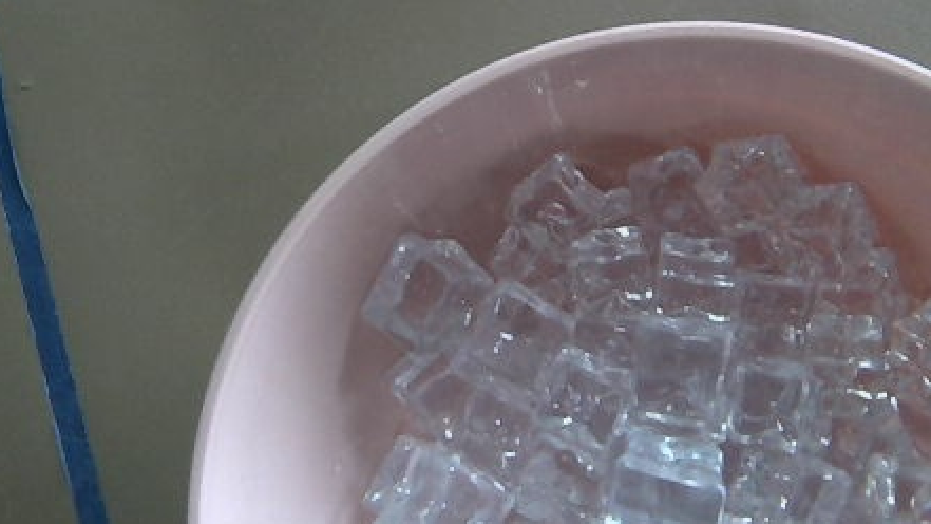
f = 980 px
- how far away is the ice at (x=425, y=296) from the camera in this shot
- about 25.1 centimetres
- How much jaw opening does the ice at (x=425, y=296) require?
- about 2.6 centimetres
